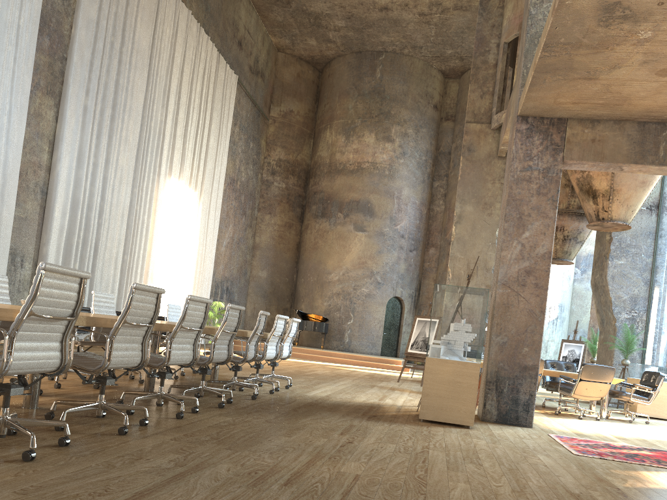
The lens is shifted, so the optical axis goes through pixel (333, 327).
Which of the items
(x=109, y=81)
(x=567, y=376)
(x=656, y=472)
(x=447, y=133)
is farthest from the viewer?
(x=447, y=133)

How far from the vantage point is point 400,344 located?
71.1ft

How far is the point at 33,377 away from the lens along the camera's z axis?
436 cm

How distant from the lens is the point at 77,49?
1065 centimetres

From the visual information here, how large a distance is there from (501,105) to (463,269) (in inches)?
164

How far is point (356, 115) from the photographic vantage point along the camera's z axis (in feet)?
70.0

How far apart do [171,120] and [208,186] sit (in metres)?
2.84

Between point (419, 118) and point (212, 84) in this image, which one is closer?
point (212, 84)

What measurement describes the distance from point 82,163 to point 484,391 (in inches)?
347

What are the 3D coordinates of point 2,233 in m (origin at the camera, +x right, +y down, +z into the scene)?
(-5.42, -1.54, 9.36)

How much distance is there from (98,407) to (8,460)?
3.63ft

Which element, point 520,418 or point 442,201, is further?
point 442,201

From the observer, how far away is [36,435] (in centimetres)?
352

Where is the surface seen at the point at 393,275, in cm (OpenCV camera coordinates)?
(224, -195, 2131)

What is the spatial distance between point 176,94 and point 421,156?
10.3 meters

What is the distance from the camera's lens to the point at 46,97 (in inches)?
403

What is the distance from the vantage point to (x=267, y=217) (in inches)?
874

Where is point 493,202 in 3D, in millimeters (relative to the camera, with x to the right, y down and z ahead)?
(3906, -3060, 13982)

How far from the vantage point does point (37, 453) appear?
310 cm

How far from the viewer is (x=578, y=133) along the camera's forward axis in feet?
23.1

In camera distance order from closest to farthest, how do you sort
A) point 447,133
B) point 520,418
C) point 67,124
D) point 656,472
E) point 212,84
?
point 656,472 → point 520,418 → point 67,124 → point 212,84 → point 447,133

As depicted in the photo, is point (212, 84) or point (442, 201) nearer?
point (212, 84)

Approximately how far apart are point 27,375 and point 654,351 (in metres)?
26.7
